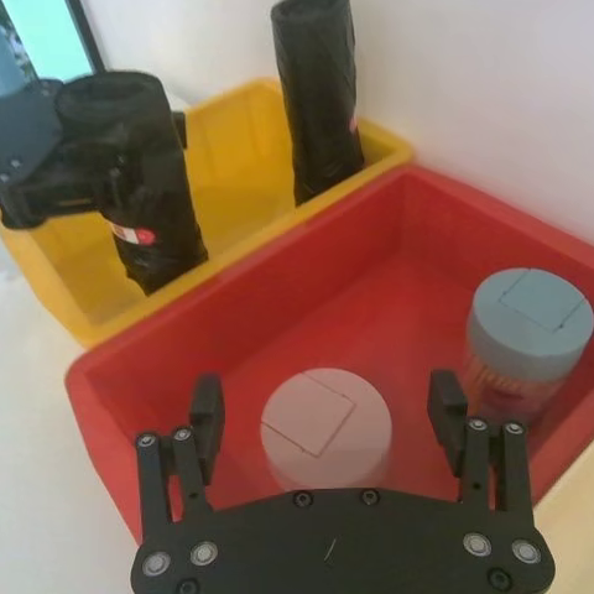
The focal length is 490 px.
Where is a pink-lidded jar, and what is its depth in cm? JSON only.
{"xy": [322, 426], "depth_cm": 17.9}
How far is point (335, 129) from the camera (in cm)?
29.8
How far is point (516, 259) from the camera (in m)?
0.277
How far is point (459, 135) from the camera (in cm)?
30.3
